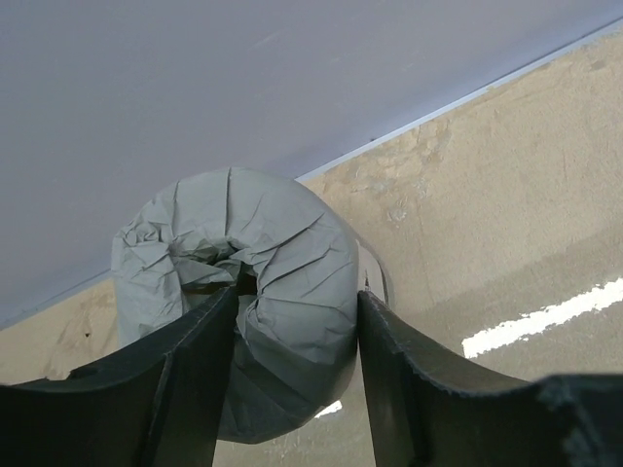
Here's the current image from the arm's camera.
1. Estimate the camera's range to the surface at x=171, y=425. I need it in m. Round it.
Looks like 0.08 m.
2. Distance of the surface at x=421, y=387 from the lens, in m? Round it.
Estimated at 0.06 m.
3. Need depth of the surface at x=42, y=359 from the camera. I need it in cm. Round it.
I'd estimate 30 cm.
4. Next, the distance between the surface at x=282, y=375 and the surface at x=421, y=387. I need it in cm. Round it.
About 7 cm.
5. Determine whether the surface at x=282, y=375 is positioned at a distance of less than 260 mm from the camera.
Yes
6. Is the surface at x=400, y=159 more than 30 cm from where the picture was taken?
No
